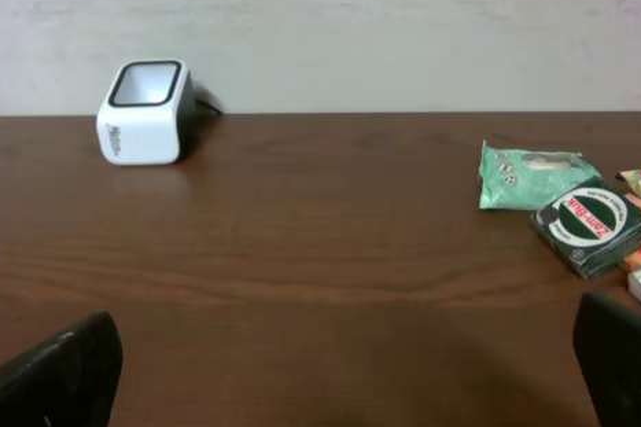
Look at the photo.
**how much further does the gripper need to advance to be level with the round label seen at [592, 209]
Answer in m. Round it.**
0.24 m.

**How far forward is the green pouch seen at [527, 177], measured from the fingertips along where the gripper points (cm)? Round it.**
30 cm.

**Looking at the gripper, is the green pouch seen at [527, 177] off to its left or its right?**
Right.

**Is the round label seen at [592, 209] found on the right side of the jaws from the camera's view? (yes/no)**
Yes.

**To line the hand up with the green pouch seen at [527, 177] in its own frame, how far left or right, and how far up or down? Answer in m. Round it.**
Right 0.17 m, down 0.10 m.

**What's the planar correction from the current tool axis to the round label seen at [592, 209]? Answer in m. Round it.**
Right 0.20 m, down 0.10 m.

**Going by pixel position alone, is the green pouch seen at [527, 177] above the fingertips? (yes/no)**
Yes.

